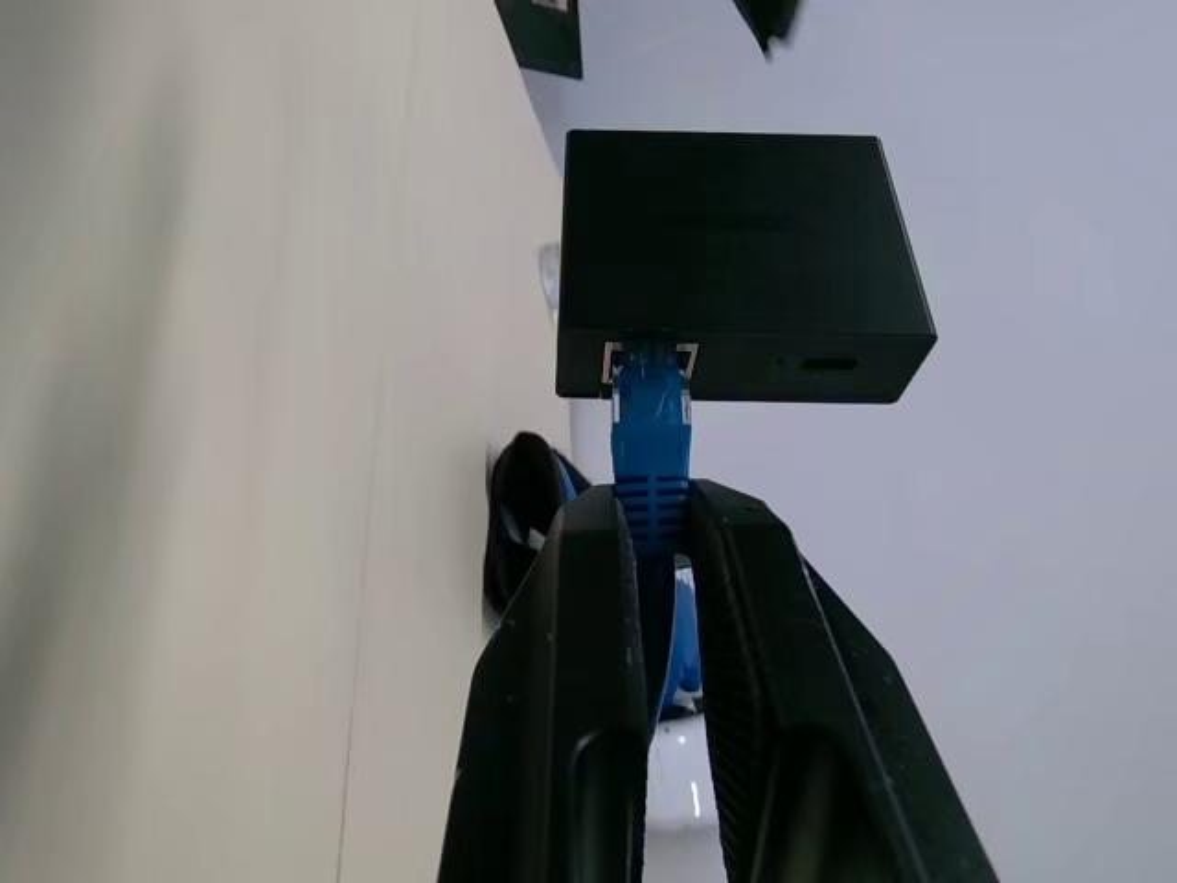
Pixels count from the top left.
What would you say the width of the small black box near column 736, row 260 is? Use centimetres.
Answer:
The width across the small black box near column 736, row 260 works out to 5.4 centimetres.
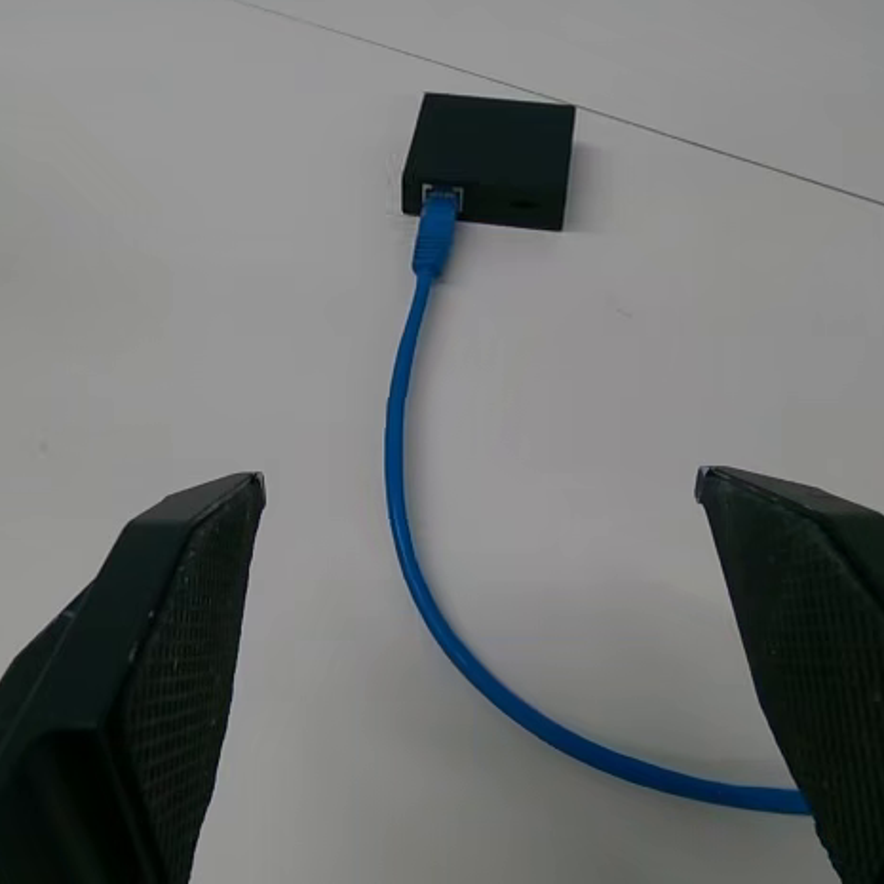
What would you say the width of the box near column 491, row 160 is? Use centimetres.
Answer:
The width across the box near column 491, row 160 works out to 5.7 centimetres.
